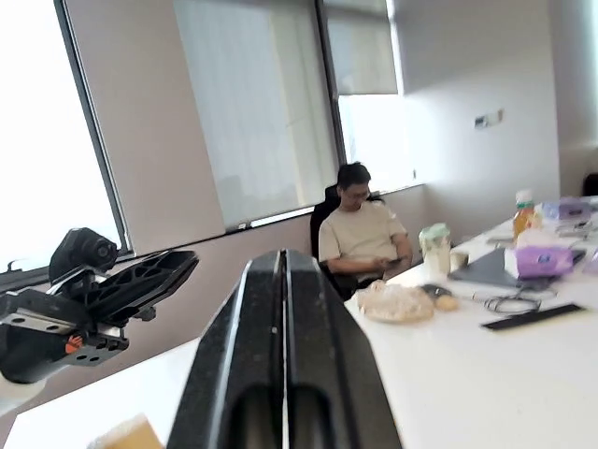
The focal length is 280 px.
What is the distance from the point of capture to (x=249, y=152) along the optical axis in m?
1.643

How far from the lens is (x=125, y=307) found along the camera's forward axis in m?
0.228

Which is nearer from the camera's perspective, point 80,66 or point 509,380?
point 509,380

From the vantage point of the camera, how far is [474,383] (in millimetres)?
428

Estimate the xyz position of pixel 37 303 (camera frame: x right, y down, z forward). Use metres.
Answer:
(-0.172, 0.043, 0.191)

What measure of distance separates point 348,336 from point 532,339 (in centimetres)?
60.7

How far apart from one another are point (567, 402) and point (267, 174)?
155.8 centimetres

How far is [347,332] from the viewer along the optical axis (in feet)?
0.207

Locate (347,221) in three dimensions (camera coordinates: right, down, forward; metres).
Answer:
(0.291, -0.103, 1.495)

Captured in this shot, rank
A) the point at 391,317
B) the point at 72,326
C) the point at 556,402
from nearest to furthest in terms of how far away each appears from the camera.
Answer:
the point at 72,326, the point at 556,402, the point at 391,317

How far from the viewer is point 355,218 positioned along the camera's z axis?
1.494 meters

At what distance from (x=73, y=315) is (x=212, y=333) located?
21.0cm

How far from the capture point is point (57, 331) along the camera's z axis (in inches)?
8.08

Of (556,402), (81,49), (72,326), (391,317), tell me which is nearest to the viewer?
(72,326)

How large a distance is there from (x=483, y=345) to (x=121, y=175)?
1425 millimetres

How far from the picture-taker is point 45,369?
0.708ft

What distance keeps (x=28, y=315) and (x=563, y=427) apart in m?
0.544

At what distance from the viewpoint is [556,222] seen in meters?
1.101

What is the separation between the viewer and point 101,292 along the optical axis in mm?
228

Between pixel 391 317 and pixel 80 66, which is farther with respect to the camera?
pixel 80 66

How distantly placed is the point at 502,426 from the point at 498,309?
32.4 cm

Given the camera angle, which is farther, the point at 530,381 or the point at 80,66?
the point at 80,66

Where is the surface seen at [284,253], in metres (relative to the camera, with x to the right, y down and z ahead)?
(-0.002, 0.004, 0.090)
